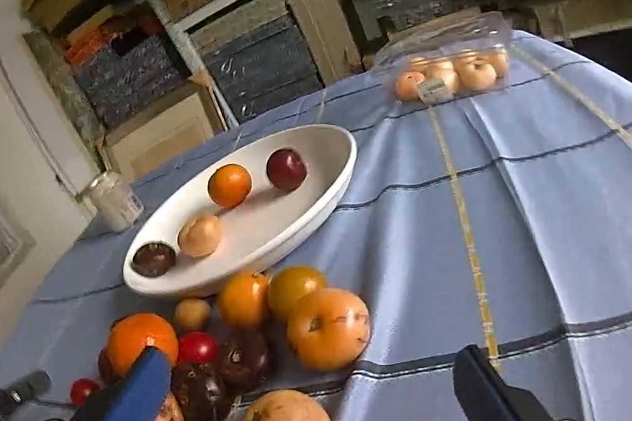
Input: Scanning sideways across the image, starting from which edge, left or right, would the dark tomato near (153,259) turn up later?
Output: right
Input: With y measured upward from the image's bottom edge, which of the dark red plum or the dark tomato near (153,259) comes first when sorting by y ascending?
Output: the dark tomato
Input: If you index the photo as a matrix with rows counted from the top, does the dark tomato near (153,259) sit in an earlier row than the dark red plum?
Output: no
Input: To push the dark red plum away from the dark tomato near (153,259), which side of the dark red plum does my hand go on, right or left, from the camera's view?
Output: left
